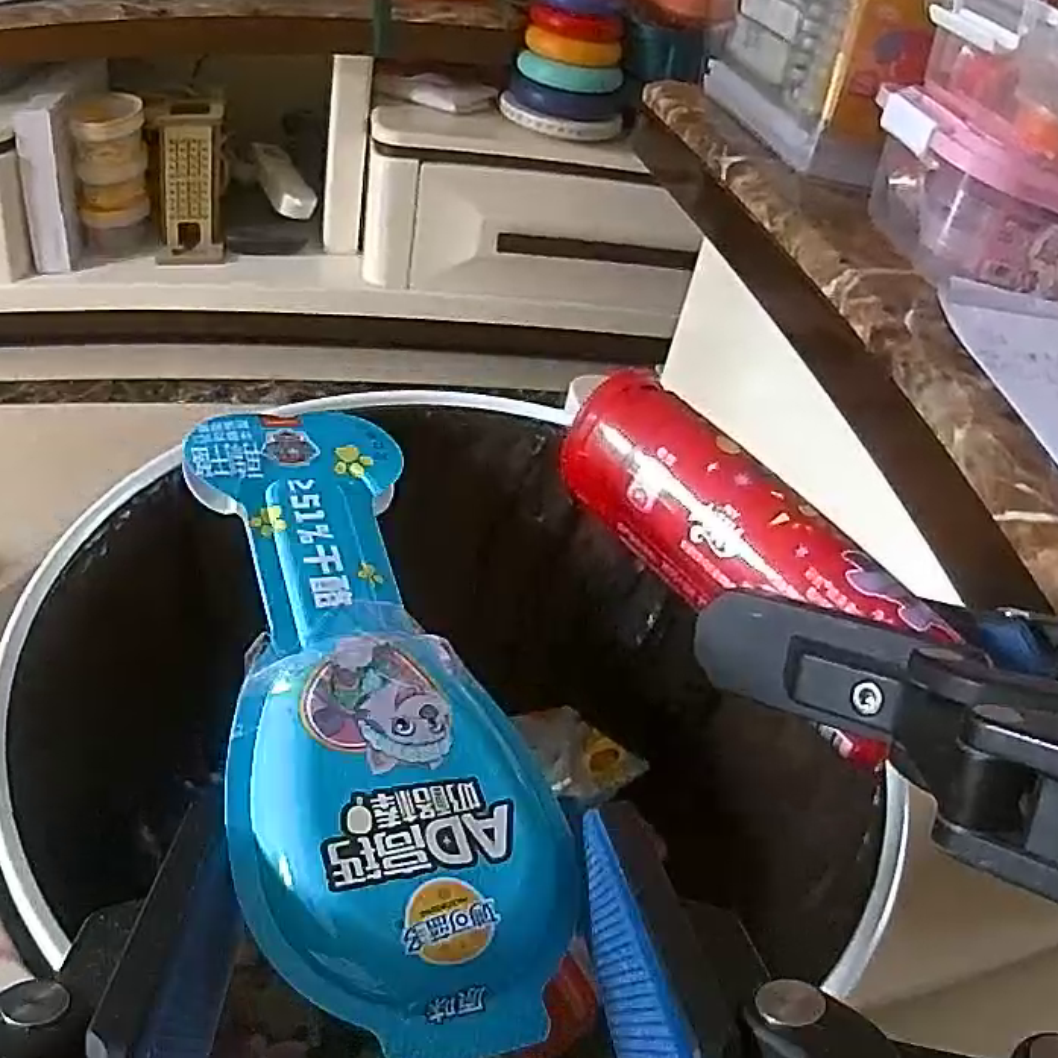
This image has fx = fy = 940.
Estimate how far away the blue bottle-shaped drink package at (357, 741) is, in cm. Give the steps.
Physical span ~ 3.7 cm
Edge pixels: (226, 760), (512, 719)
Span in the image = sqrt((512 - 226)**2 + (760 - 719)**2) = 289 px
Distance from the camera = focal length * physical span / span in the image = 940 * 3.7 / 289 = 12.0 cm
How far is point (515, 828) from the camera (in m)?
0.110
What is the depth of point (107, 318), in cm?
105.6
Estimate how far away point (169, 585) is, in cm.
23.7
